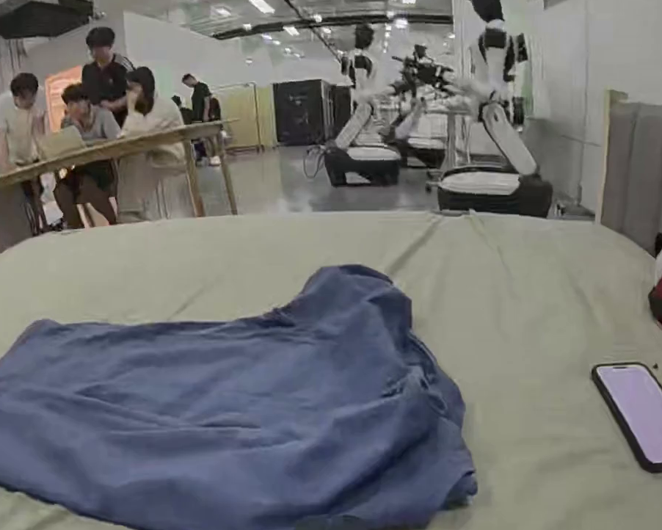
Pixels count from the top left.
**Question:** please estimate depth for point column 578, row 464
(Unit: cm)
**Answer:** Maybe 29.5 cm.

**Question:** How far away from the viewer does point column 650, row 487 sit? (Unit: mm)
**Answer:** Close to 253 mm.

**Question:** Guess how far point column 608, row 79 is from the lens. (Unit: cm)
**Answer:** Estimated at 237.6 cm.

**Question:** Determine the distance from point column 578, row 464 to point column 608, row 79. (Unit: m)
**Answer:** Just about 3.111 m.

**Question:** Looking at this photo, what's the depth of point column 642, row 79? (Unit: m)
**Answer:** Point column 642, row 79 sits about 2.035 m away.

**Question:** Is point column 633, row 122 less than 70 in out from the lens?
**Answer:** yes

